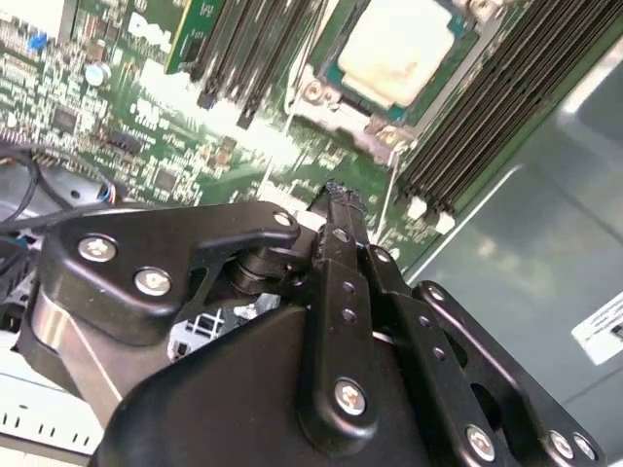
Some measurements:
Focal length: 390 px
Depth order question: does point <502, 392> come after point <219, 176> going away from the camera? Answer yes or no.
No.

how about point <108, 338>, is it farther than 100 millimeters from the camera
Answer yes or no.
No.

Depth of point <314, 324> from the viewer?
About 78 millimeters.

Please estimate how far point <314, 324> lies from point <219, 176>.
About 161 millimeters.

